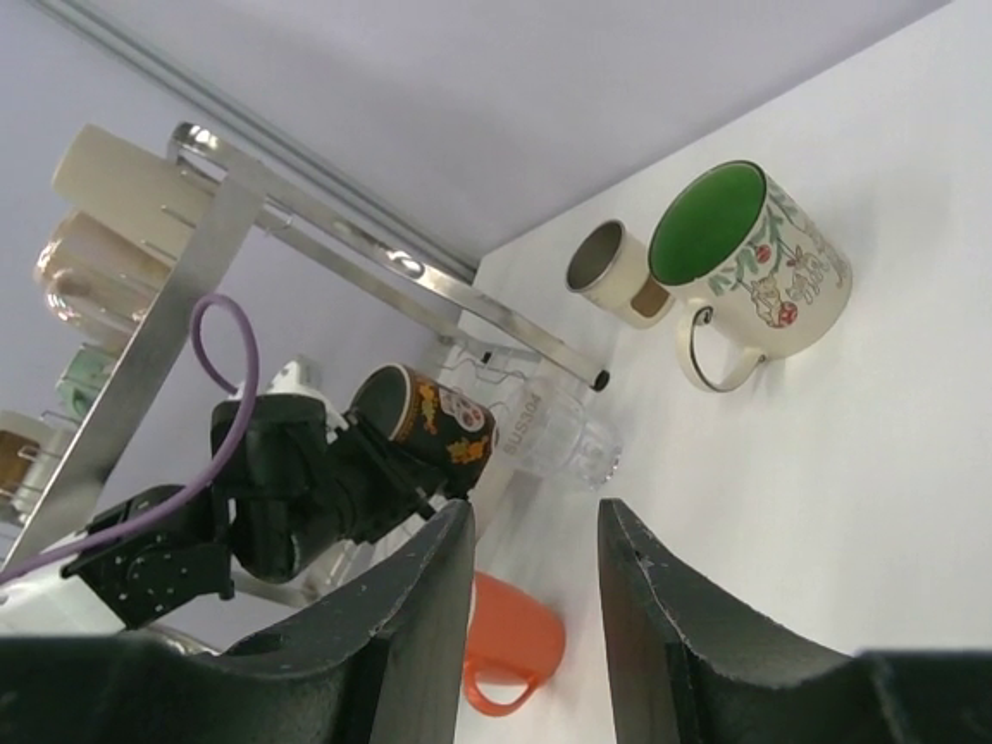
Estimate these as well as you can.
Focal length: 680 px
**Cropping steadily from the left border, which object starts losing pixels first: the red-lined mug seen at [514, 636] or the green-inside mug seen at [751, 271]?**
the red-lined mug

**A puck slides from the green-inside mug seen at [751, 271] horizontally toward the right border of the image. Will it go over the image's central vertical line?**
no

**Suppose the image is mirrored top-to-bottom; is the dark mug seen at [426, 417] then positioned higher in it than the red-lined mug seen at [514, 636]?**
no

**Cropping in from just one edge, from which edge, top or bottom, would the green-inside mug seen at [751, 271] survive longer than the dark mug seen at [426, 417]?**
bottom

